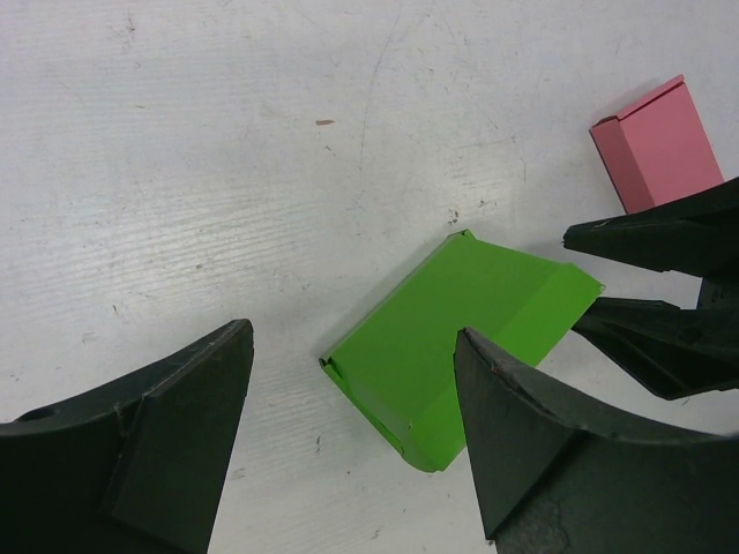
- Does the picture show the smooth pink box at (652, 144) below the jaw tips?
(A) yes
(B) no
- B
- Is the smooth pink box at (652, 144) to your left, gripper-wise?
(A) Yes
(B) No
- B
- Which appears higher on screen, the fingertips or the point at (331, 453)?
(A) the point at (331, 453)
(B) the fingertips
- B
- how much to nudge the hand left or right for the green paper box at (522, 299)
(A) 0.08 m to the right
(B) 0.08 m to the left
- A
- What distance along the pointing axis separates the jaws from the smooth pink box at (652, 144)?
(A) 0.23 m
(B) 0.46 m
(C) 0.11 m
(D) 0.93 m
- A
